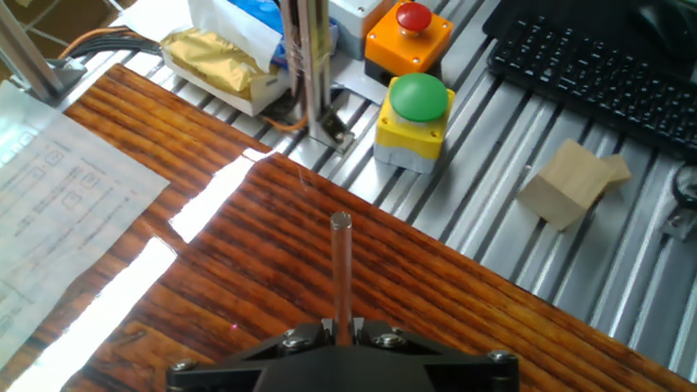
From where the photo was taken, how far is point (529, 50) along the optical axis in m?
0.618

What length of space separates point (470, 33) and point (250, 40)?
0.300m

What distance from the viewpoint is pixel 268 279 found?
1.615ft

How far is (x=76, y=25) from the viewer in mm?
1620

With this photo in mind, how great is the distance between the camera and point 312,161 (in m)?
0.557

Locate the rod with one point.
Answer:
(340, 267)

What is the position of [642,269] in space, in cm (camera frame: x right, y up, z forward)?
(30.3, -8.1, 51.5)

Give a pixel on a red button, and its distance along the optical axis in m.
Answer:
(408, 39), 0.557 m

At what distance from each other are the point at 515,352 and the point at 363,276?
162mm

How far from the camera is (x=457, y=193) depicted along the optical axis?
54.6cm

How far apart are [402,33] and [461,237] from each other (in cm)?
23.9

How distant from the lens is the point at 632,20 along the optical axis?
2.157ft

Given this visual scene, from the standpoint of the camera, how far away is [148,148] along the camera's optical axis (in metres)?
0.552

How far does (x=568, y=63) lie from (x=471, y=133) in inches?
6.21

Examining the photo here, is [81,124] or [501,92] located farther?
[501,92]

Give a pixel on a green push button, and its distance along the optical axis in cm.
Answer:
[415,115], 48.9 cm

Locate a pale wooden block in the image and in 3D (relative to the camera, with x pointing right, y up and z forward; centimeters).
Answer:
(567,182), at (21.5, 0.9, 49.2)

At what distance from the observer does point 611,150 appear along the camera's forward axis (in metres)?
0.582

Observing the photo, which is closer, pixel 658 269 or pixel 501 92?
pixel 658 269

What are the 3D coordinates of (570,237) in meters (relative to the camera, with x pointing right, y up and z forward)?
(0.234, -0.049, 0.528)
